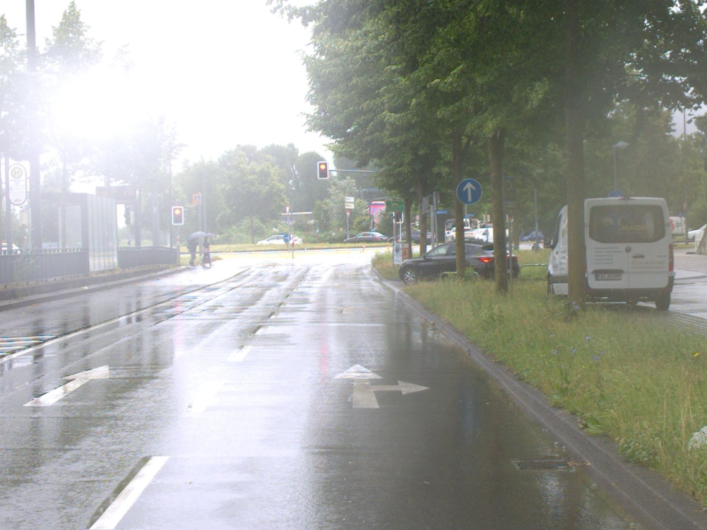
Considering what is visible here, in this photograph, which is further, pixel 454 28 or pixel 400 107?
pixel 400 107

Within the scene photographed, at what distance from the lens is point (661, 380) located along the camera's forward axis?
516 inches

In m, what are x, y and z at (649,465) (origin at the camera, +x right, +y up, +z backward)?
(1.83, -1.23, -10.32)

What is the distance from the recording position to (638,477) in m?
10.1

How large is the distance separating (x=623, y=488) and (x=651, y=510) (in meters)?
1.09

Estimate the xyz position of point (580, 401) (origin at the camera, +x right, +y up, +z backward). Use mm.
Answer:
(1889, -1130, -13890)

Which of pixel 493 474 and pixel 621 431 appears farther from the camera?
pixel 493 474

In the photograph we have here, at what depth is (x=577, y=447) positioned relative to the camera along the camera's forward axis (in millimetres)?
12537

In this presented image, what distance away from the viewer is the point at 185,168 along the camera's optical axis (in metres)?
73.0

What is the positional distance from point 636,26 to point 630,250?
1306cm

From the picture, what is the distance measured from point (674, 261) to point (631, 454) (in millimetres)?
23549

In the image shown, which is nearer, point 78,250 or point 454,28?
point 454,28

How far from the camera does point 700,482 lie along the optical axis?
9172 millimetres

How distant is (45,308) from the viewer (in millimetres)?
39595

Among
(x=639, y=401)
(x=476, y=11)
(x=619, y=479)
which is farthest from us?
(x=476, y=11)

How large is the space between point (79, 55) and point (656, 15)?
94.1 feet

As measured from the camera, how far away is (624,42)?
21048 millimetres

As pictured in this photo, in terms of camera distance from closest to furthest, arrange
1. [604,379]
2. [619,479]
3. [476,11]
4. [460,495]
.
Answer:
[619,479]
[604,379]
[476,11]
[460,495]

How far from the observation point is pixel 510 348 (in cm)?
2078

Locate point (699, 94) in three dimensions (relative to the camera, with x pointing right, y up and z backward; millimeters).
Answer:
(4775, 2338, -23001)

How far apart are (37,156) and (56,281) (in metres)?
3.72

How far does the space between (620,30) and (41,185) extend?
96.4 feet

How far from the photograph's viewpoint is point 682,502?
9.16 metres
